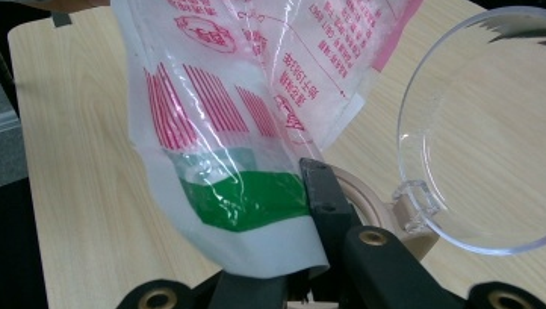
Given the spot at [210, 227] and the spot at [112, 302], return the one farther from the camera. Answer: The spot at [112, 302], I'd say.
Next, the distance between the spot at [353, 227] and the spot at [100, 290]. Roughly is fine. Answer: Best guess: 208 mm.
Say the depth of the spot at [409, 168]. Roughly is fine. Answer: About 148 mm from the camera.
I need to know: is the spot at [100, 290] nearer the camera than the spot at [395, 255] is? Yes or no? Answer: No.
